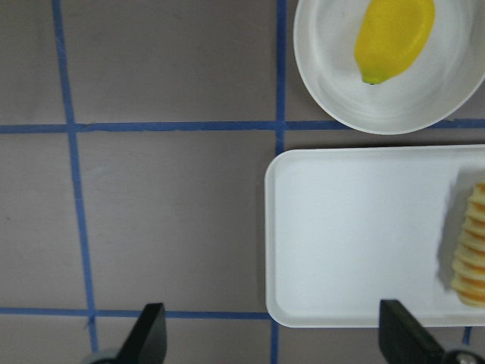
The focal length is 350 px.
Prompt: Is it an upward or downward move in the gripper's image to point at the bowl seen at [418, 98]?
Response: up

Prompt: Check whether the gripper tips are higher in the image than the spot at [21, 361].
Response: yes

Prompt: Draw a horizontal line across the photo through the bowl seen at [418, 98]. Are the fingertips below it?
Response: yes

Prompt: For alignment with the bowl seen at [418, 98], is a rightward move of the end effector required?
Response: yes

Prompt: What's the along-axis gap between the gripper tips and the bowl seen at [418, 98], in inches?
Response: 9.0 inches

